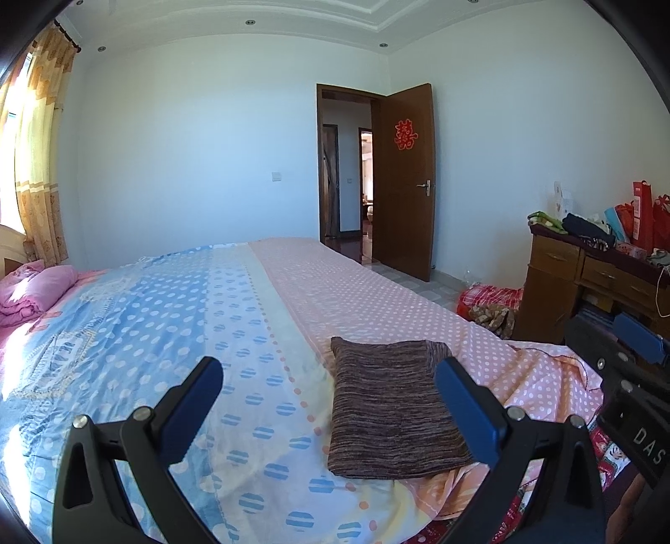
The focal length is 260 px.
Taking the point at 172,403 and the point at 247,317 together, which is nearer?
the point at 172,403

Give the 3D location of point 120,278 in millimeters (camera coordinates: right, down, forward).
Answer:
(-1006, -33, 949)

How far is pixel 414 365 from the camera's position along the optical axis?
0.39 m

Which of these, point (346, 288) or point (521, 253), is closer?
point (346, 288)

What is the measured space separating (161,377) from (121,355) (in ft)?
0.57

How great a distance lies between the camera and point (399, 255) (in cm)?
274.5

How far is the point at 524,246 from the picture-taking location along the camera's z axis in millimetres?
1480

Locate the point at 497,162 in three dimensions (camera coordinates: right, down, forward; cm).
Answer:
(132.5, -96.3, 150.4)

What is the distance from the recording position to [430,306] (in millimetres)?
656

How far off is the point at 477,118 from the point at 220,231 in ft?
8.19

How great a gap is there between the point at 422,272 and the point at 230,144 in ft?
7.33

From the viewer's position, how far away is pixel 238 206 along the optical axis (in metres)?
2.21

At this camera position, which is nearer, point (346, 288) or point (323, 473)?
point (323, 473)

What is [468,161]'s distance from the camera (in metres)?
1.75

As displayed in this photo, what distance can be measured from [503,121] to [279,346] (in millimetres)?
2160

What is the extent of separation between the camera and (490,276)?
181.8cm

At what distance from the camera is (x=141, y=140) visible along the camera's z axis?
1.59 m

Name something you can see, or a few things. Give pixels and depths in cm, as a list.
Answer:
- brown knit garment [390, 410]: 31.6 cm
- bed [176, 335]: 54.0 cm
